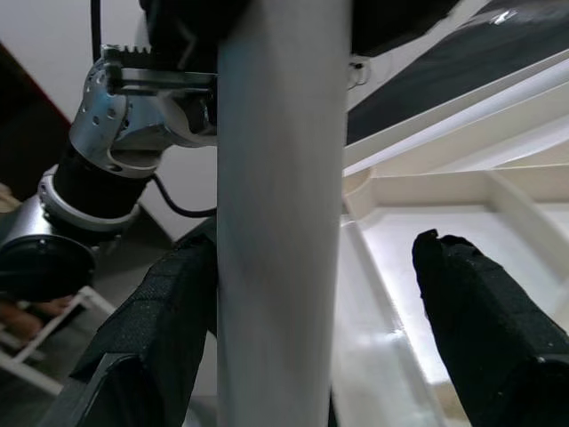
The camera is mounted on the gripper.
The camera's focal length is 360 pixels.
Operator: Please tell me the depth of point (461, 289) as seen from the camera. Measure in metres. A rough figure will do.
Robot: It's roughly 0.08 metres from the lens.
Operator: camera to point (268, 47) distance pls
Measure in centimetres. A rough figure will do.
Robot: Around 7 centimetres.
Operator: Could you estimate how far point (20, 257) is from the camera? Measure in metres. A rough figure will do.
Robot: Estimated at 0.25 metres.
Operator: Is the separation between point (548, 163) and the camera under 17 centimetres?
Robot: no
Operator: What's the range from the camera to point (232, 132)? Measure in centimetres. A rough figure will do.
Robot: It's 8 centimetres away.
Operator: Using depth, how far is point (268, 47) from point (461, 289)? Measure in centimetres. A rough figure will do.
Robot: Straight line: 6 centimetres.
